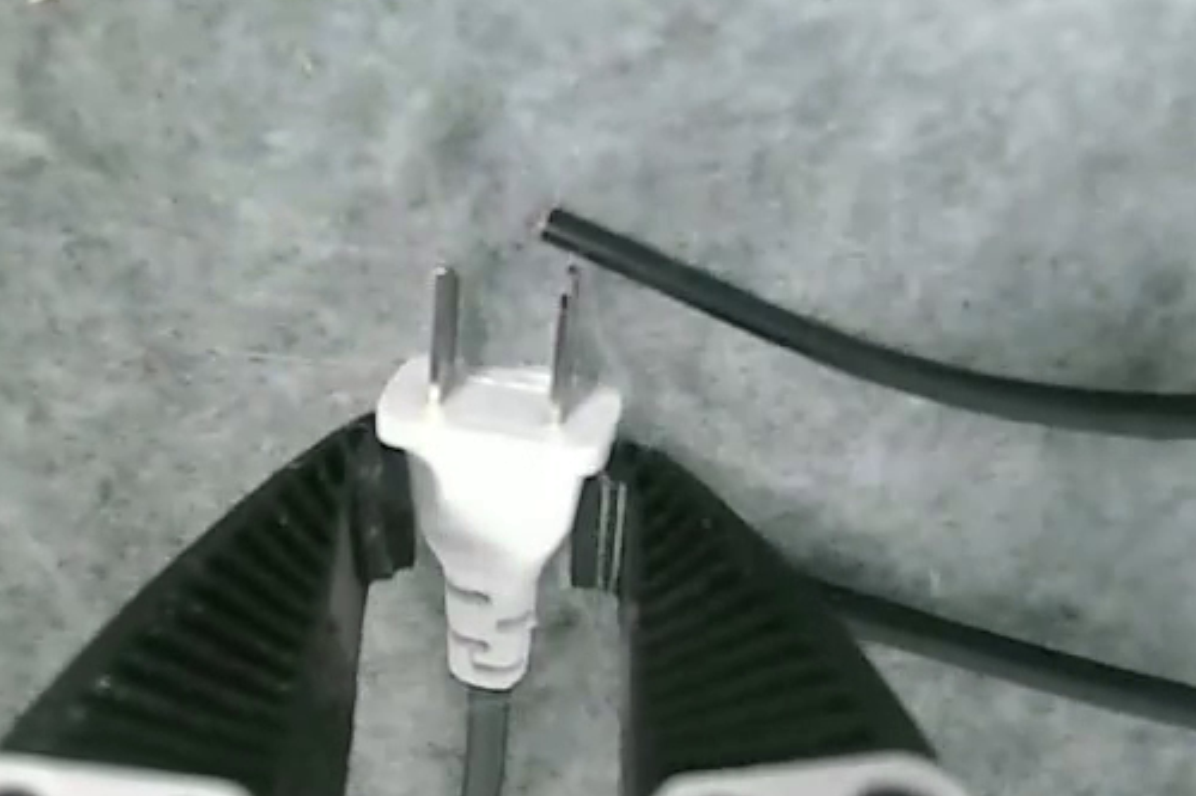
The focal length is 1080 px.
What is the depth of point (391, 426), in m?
0.113
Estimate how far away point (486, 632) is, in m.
0.125
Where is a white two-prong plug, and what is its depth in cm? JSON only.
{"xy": [503, 443], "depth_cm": 11.0}
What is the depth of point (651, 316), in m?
0.115
